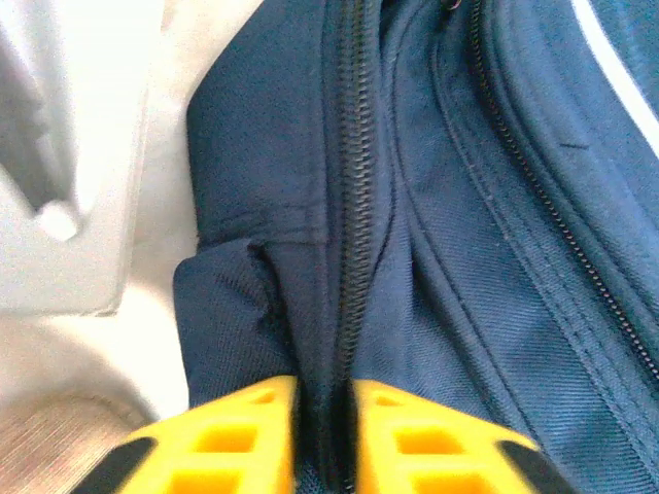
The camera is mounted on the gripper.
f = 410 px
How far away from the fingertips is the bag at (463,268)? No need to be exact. 69 mm
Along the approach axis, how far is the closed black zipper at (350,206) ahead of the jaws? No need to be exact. 17 mm
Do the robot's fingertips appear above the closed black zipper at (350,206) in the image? no
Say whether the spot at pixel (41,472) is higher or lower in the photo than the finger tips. lower
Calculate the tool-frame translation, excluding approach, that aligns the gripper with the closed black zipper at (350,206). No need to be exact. 5 mm right and 41 mm up
